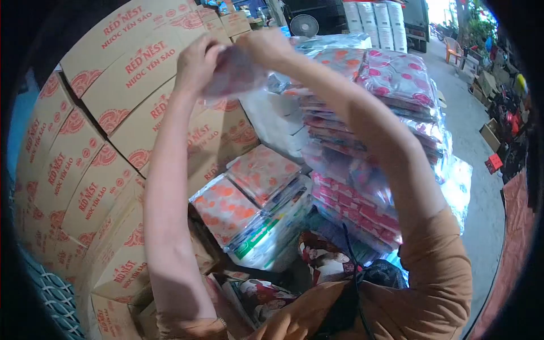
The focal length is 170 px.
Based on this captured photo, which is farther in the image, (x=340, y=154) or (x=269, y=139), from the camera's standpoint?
(x=269, y=139)

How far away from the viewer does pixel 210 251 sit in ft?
2.429

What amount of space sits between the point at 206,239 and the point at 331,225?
628mm

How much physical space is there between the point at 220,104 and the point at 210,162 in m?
0.296

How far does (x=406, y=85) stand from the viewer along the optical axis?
278mm

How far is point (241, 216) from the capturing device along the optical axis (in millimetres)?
642

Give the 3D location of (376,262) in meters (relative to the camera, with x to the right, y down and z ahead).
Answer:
(0.262, 0.240, 0.342)

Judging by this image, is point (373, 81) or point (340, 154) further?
point (340, 154)

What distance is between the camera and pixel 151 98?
1.647 feet

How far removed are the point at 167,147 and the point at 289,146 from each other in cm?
58.1

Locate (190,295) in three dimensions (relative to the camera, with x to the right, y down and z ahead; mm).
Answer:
(-97, 147, 145)

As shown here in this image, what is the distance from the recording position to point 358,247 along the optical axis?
57.3 cm

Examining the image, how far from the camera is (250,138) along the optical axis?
928mm

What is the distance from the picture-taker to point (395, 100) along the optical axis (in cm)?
28.8

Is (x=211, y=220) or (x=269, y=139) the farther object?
(x=269, y=139)

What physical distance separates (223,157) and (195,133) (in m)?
0.204

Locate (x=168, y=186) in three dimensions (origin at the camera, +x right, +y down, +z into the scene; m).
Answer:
(-0.131, 0.022, 0.186)

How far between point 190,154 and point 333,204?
663 millimetres

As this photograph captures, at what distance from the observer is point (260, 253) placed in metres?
0.683

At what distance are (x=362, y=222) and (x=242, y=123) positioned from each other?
0.712 meters

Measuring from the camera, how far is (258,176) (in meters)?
0.708

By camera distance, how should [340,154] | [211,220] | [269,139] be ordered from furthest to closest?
[269,139] → [211,220] → [340,154]

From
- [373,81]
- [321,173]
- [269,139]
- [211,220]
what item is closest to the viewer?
[373,81]
